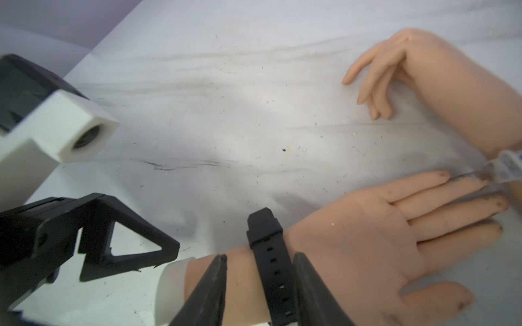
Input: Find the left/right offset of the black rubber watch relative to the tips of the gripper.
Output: right 0.3 in
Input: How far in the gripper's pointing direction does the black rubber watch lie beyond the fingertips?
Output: around 0.6 in
